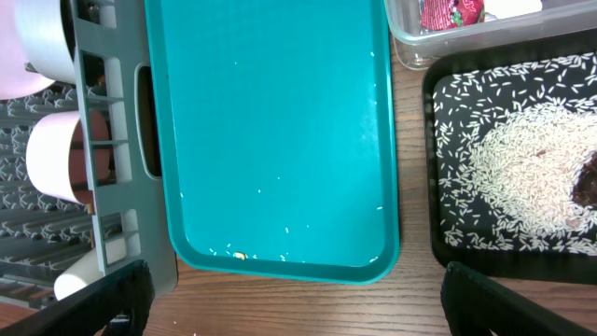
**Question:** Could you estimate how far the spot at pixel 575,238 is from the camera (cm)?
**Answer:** ~25.5 cm

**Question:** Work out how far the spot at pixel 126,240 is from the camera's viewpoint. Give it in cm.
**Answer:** ~37.7 cm

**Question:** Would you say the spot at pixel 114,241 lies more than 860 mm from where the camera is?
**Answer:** No

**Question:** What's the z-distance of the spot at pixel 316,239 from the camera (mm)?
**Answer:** ~347 mm

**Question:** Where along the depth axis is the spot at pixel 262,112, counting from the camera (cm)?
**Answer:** ~35.8 cm

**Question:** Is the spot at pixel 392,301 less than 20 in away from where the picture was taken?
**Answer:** Yes

